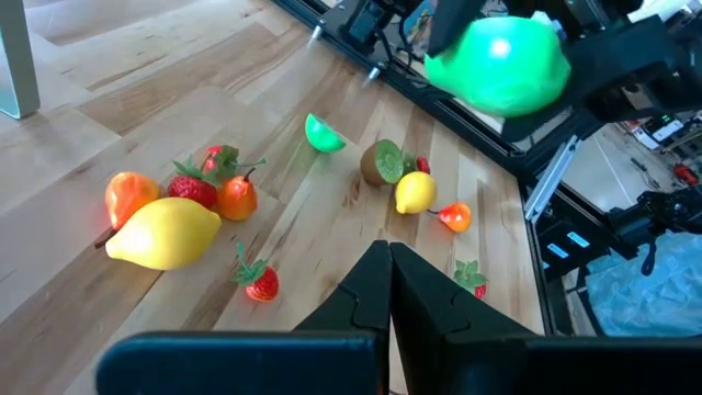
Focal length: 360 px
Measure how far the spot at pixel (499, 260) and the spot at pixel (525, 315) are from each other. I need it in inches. About 3 inches.
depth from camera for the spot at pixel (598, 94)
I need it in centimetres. About 21 centimetres.
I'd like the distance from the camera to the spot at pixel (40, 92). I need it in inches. About 10 inches.
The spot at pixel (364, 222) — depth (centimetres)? About 35 centimetres.
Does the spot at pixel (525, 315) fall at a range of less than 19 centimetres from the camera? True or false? False.
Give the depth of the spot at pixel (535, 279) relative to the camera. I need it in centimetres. About 45 centimetres.
